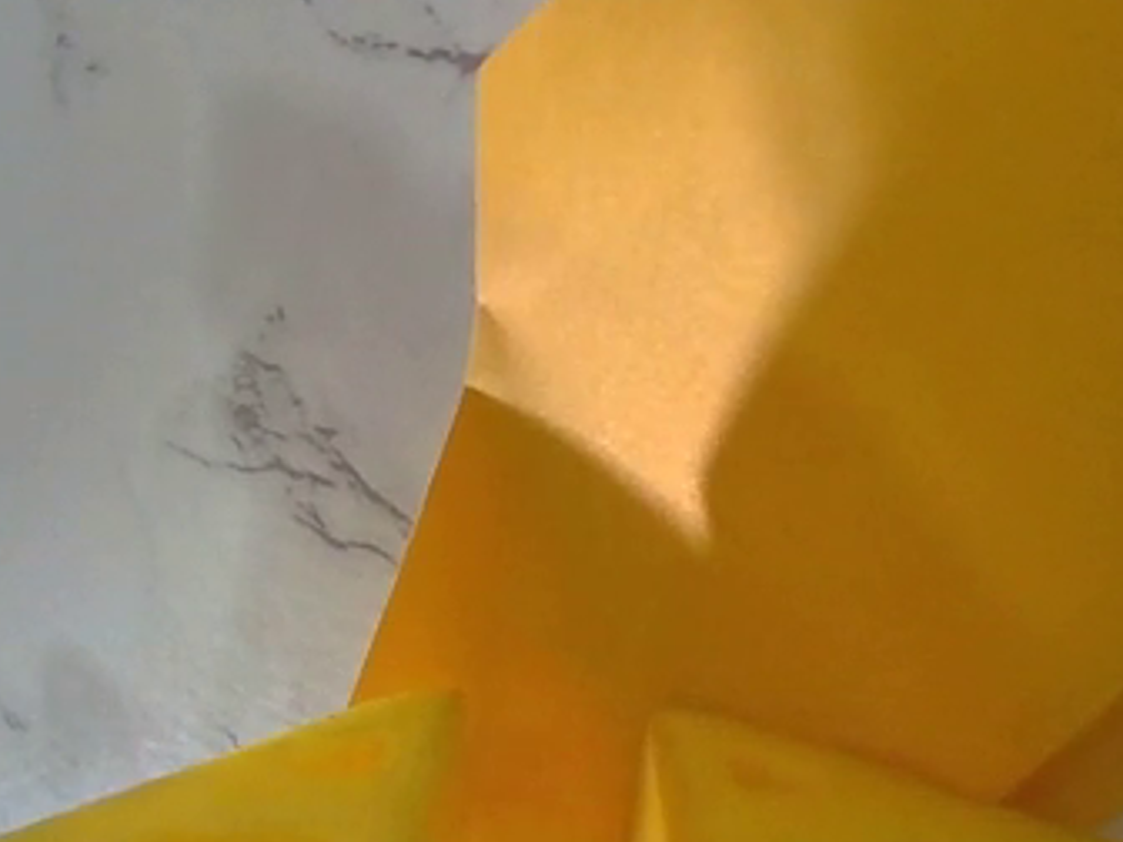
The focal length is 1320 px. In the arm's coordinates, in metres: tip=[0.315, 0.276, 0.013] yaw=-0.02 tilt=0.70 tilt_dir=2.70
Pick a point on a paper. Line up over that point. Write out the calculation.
Paper: pixel (1097, 111)
Going straight down, the gripper lands at: (583, 752)
Error right in the image ≈ 0.033 m
Error up in the image ≈ 0.048 m
Image right, in the arm's axes = (cos(yaw), sin(yaw)) = (cos(-0.02), sin(-0.02)) = (1.000, -0.020)
Image up, in the arm's axes = (-sin(yaw), cos(yaw)) = (0.020, 1.000)
Move = error right × image right + error up × image up = 0.033 × (1.000, -0.020) + 0.048 × (0.020, 1.000) = (0.034, 0.047) m
New position = tip + move = (0.315, 0.276) + (0.034, 0.047) = (0.349, 0.323) m
Length of the move = √(0.034² + 0.047²) = 0.058 m
Lined up before moving (within 0.02 m)? 0.058 ≥ 0.02, so no
